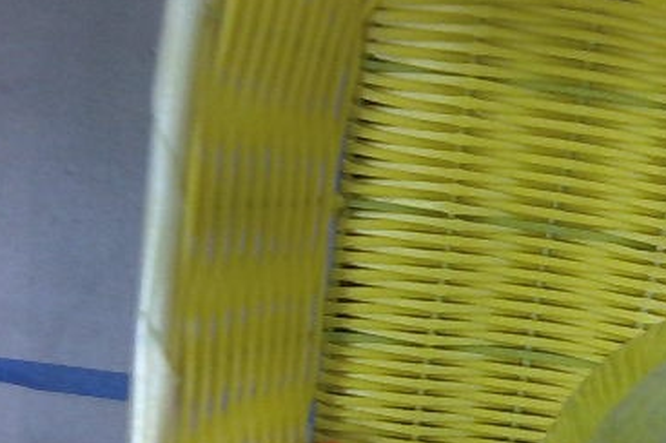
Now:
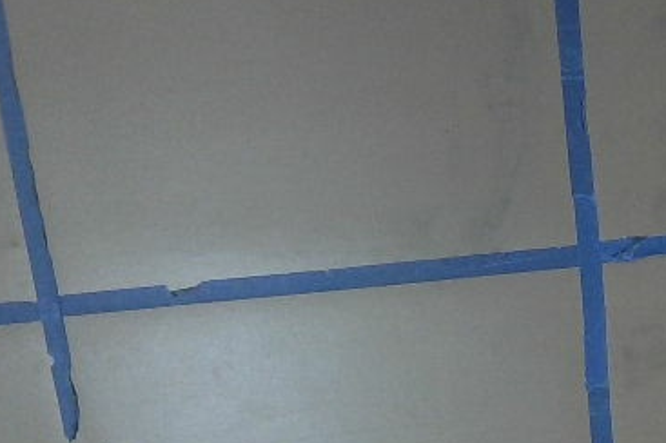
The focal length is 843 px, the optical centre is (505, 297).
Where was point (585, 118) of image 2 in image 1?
out of view
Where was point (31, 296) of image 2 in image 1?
out of view
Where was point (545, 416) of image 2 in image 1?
out of view
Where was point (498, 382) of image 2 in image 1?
out of view
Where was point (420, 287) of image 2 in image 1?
out of view
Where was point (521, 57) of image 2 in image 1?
out of view
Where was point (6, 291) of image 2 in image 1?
out of view
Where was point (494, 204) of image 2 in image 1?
out of view
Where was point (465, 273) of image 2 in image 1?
out of view
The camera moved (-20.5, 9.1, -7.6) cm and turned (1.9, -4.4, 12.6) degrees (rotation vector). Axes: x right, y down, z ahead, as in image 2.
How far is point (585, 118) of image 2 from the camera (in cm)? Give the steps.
Same point in image 1: out of view, so can't triangulate
Depth ≈ 35.7 cm
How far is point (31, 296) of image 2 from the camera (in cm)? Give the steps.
Same point in image 1: out of view, so can't triangulate
Depth ≈ 37.5 cm
